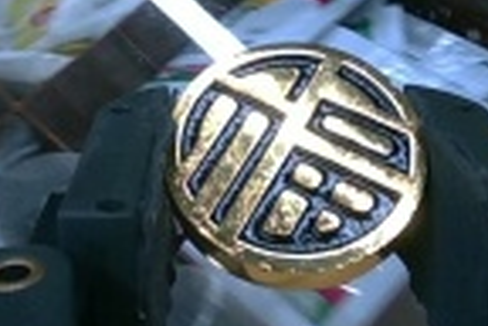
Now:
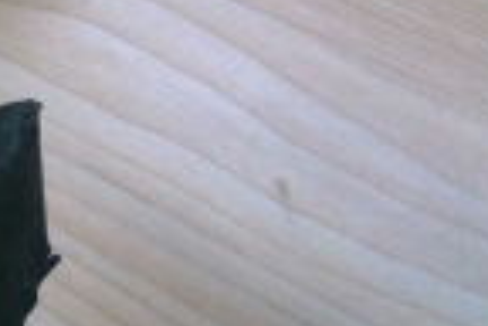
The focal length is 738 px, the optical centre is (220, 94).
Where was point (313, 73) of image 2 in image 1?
out of view
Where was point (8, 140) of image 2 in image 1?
on the gripper
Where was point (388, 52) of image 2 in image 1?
out of view
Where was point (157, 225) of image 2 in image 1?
out of view
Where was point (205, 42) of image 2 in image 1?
out of view
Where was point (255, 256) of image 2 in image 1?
out of view
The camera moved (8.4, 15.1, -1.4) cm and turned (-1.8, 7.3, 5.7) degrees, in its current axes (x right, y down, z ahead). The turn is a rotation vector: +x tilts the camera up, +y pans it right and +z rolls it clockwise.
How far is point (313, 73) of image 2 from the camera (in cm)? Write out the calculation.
Match in image 1: out of view, so can't triangulate
Depth by eye ≈ 17.4 cm
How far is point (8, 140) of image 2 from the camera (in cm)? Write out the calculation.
Match in image 1: it moves with the camera, so can't triangulate
Depth by eye ≈ 8.5 cm
